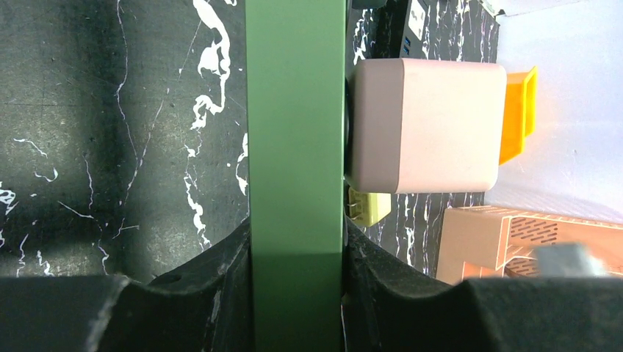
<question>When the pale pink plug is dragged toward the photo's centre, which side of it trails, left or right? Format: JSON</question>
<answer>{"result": "right"}</answer>
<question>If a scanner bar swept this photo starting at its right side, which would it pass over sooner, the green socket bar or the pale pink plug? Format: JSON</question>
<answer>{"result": "the pale pink plug"}</answer>
